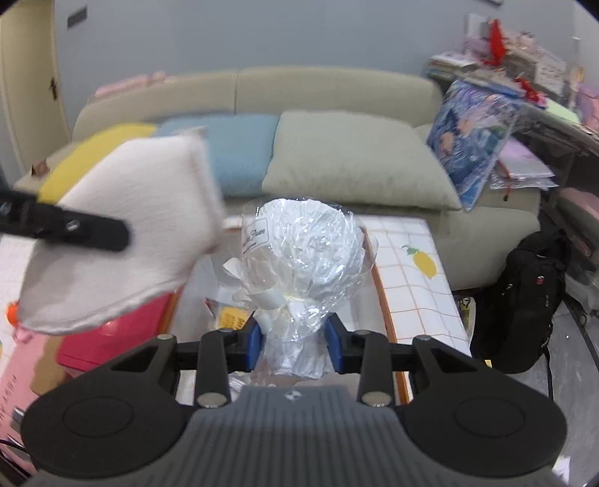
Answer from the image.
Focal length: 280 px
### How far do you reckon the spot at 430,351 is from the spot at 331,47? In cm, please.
141.4 centimeters

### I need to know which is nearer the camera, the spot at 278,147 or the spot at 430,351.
The spot at 430,351

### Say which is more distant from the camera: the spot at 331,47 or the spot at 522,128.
The spot at 331,47

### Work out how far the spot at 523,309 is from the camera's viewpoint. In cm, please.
53.5 centimeters

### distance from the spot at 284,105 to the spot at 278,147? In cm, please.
59.8 centimeters

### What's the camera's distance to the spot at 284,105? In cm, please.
107.6 centimeters

